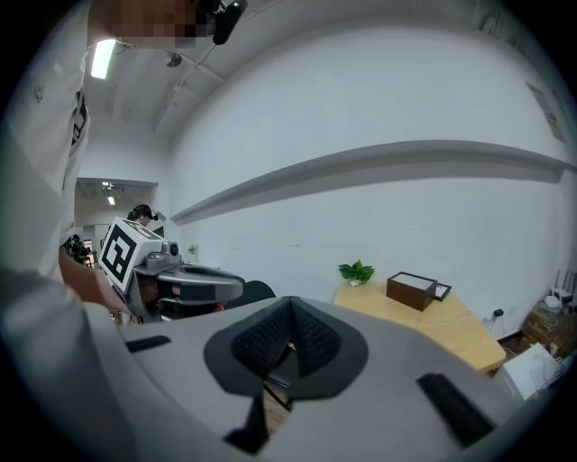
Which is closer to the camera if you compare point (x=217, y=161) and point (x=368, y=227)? It's point (x=368, y=227).
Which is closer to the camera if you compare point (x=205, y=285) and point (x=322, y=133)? It's point (x=205, y=285).
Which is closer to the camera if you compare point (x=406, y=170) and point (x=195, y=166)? It's point (x=406, y=170).
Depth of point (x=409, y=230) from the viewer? Its depth is about 0.641 metres.
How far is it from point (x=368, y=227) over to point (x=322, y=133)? Roughly 0.620 metres in a straight line.
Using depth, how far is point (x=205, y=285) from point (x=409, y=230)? Around 0.930 metres.
